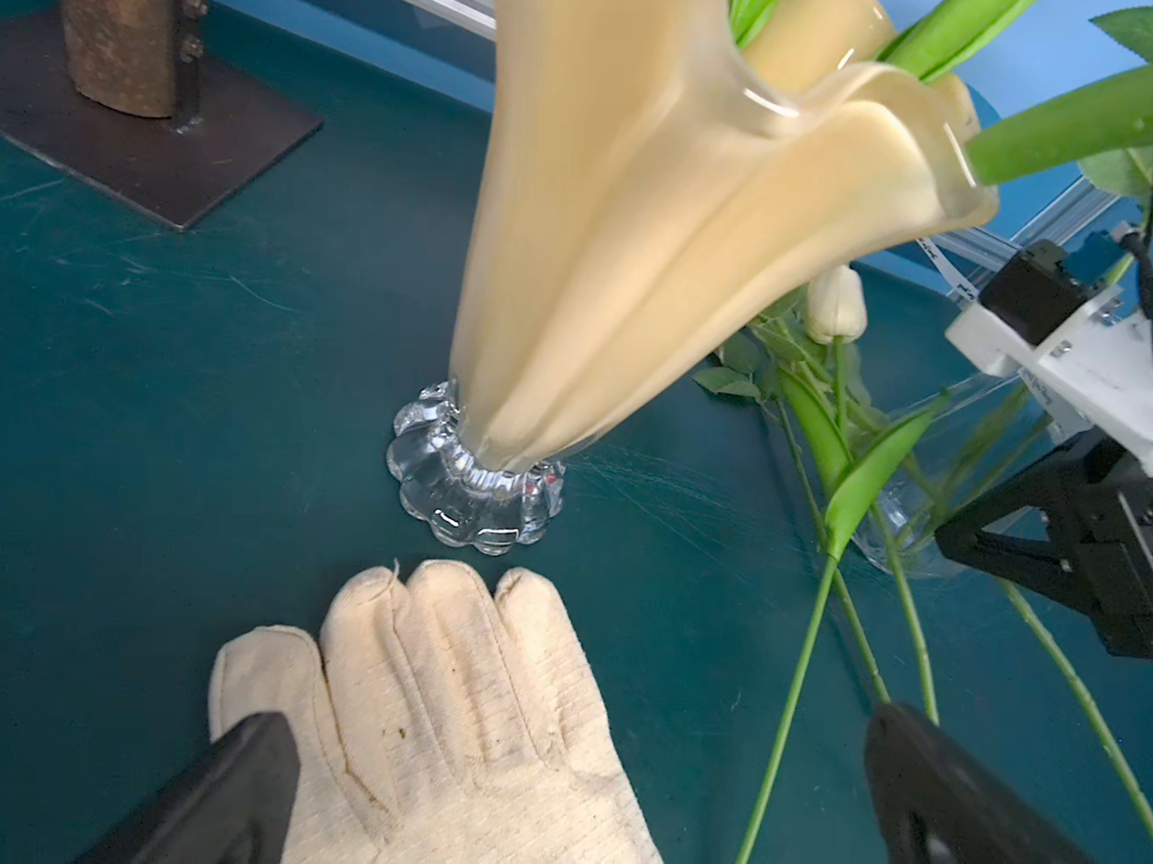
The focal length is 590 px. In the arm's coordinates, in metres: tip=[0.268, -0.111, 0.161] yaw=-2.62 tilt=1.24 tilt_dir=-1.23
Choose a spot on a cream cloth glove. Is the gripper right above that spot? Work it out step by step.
Cream cloth glove: pixel (458, 760)
Going straight down, the gripper lands at: (389, 822)
Gap right in the image ~ 0.020 m
Gap up in the image ~ 0.017 m
Image right, in the arm's axes = (cos(yaw), sin(yaw)) = (cos(-2.62), sin(-2.62)) = (-0.867, -0.498)
Image up, in the arm's axes = (-sin(yaw), cos(yaw)) = (0.498, -0.867)
Move = gap right * image right + gap up * image up = 0.020 * (-0.867, -0.498) + 0.017 * (0.498, -0.867) = (-0.009, -0.025) m
Target = tip + move = (0.268, -0.111) + (-0.009, -0.025) = (0.259, -0.136) m
Length of the move = sqrt((-0.009)**2 + (-0.025)**2) = 0.027 m
Lined up (within 0.02 m)? 0.027 >= 0.02, so no
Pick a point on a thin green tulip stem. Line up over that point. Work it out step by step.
Thin green tulip stem: pixel (826, 581)
Going straight down, the gripper lands at: (389, 822)
Gap right in the image ~ 0.228 m
Gap up in the image ~ 0.118 m
Image right, in the arm's axes = (cos(yaw), sin(yaw)) = (cos(-2.62), sin(-2.62)) = (-0.867, -0.498)
Image up, in the arm's axes = (-sin(yaw), cos(yaw)) = (0.498, -0.867)
Move = gap right * image right + gap up * image up = 0.228 * (-0.867, -0.498) + 0.118 * (0.498, -0.867) = (-0.139, -0.216) m
Target = tip + move = (0.268, -0.111) + (-0.139, -0.216) = (0.129, -0.327) m
Length of the move = sqrt((-0.139)**2 + (-0.216)**2) = 0.257 m
Lined up before the move (within 0.02 m)? 0.257 >= 0.02, so no
